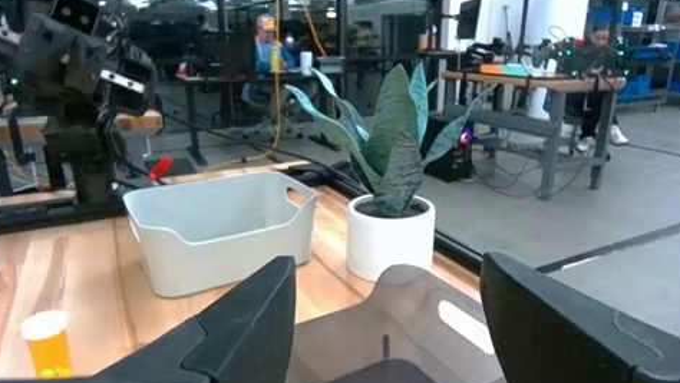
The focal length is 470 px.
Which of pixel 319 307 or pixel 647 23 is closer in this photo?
pixel 319 307

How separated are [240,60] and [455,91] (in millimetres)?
2046

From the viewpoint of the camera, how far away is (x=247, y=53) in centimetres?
443.1

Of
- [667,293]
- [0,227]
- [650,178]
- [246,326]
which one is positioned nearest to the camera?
[246,326]

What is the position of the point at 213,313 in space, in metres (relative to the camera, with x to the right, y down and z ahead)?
(-0.020, 0.020, 0.076)

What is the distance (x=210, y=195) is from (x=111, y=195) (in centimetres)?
20.5

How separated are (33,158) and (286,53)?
3.42 metres

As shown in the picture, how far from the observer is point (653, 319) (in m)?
1.93

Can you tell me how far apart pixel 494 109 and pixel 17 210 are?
4113 mm

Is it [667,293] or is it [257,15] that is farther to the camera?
[257,15]

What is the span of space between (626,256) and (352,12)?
3.48 m

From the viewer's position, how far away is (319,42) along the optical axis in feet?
15.27

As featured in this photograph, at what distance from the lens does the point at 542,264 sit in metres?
2.38

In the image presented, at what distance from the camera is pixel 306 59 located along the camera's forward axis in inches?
179.35

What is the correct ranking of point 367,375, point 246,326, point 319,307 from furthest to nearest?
point 319,307 → point 367,375 → point 246,326

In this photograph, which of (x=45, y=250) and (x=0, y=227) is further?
(x=0, y=227)

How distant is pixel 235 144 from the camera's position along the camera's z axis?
15.890 ft

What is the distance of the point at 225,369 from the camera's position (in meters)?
0.06

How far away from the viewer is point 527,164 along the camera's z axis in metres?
4.16

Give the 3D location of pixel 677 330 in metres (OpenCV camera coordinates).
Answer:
(1.385, 0.570, 1.845)

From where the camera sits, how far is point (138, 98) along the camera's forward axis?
544 millimetres

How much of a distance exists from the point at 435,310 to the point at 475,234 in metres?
2.57

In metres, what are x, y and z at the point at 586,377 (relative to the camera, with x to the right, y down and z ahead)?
(0.036, 0.028, 0.067)
